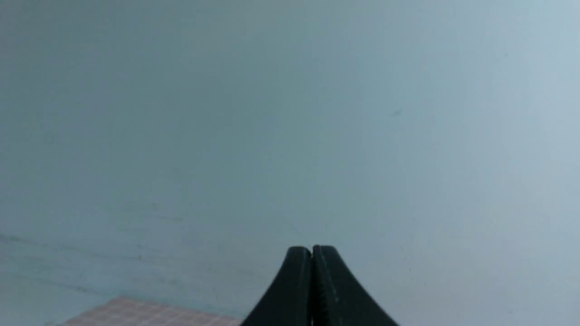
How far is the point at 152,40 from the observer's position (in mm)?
459

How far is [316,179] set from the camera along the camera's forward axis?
0.456 m

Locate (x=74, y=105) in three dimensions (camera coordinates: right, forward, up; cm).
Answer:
(-25.9, 47.8, 7.5)

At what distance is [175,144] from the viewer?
476 mm

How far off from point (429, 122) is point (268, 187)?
0.617ft

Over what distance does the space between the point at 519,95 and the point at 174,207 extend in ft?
1.286

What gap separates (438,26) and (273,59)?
173 mm

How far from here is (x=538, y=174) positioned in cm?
41.9

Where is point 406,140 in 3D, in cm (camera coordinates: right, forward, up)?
(11.4, 43.4, 3.2)

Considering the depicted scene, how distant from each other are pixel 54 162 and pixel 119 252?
13.3cm

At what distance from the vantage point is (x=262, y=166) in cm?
46.5

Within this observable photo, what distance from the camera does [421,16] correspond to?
1.363ft

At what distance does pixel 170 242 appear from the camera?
19.37 inches

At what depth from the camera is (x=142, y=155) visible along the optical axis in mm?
482

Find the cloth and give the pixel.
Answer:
(136, 313)
